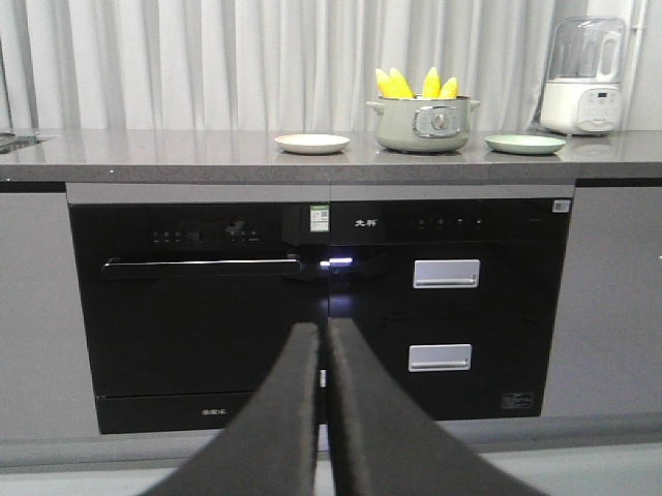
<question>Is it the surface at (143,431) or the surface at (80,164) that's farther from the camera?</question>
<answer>That would be the surface at (143,431).</answer>
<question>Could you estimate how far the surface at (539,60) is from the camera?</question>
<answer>About 1.78 m from the camera.</answer>
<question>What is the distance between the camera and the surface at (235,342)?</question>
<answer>Roughly 1.28 m from the viewpoint.</answer>
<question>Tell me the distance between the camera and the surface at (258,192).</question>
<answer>I'd estimate 1.18 m.</answer>
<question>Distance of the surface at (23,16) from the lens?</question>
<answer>1.62 m.</answer>
